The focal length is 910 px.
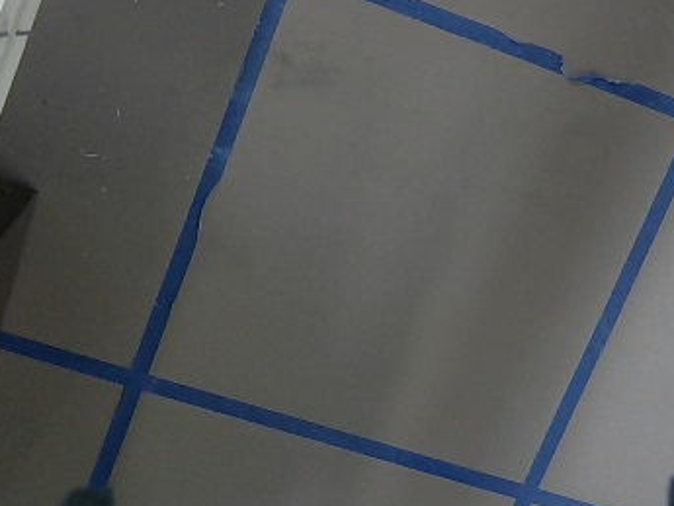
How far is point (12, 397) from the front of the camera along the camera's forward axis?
497 mm

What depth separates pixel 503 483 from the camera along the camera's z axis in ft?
1.809

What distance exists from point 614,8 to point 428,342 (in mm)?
207

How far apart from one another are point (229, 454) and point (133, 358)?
0.079m

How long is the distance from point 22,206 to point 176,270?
8.9cm

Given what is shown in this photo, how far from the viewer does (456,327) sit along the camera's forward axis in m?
0.517

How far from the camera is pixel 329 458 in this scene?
0.532 meters

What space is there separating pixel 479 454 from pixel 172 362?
187mm

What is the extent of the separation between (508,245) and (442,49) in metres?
0.115

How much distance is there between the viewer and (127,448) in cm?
51.5

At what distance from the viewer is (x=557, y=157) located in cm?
49.4

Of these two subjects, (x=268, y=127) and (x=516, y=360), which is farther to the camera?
(x=516, y=360)

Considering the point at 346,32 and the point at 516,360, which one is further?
the point at 516,360

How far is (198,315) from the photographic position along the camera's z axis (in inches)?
19.54

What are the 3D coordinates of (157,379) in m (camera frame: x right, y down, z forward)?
(-0.099, 0.069, 0.505)

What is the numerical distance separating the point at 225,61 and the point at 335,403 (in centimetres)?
20.2

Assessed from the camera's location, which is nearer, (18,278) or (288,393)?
(18,278)

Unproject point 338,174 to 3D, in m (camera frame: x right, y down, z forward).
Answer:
(0.001, -0.042, 0.482)

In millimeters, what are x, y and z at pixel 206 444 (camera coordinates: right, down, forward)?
(-74, 107, 520)

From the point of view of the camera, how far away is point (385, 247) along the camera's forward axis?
0.497 meters

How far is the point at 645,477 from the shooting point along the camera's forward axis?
1.842ft
